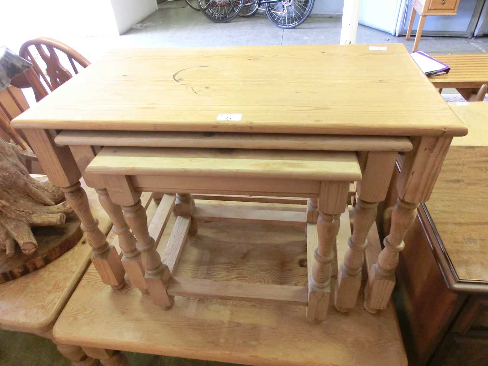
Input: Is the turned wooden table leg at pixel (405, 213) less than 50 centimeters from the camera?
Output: no
